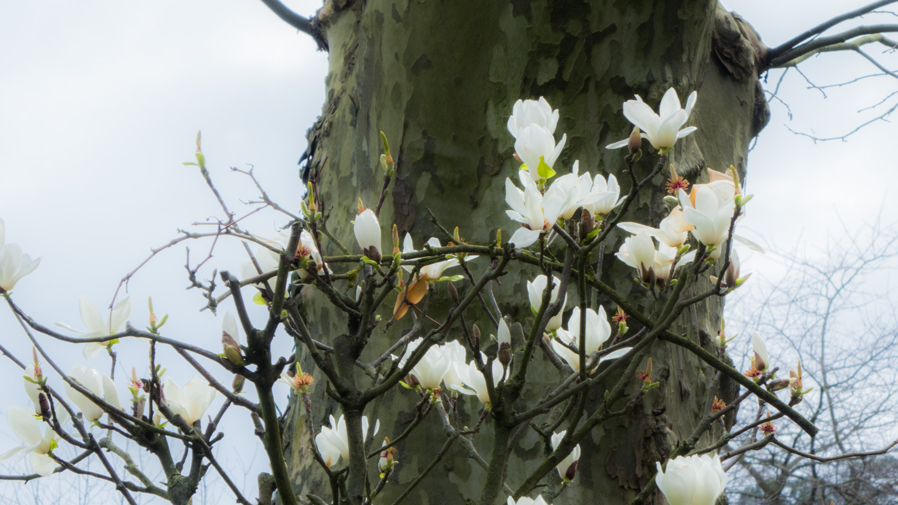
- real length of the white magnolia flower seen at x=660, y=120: 0.4 ft
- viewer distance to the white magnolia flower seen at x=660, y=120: 4.6 ft
